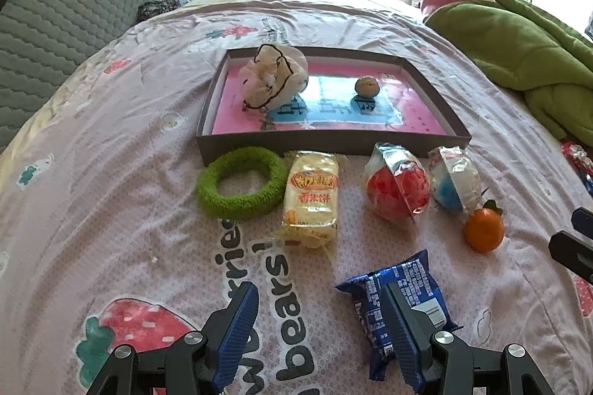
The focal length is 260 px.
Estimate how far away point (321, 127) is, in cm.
26.6
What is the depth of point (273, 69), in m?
0.232
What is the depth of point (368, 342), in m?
0.148
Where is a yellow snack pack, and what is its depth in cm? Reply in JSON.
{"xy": [311, 196], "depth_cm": 17.9}
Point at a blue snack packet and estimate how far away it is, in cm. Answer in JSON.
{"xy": [421, 286], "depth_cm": 14.8}
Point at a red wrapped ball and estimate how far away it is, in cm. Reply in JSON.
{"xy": [396, 187], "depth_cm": 16.4}
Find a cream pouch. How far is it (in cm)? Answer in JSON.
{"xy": [272, 76], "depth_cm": 23.4}
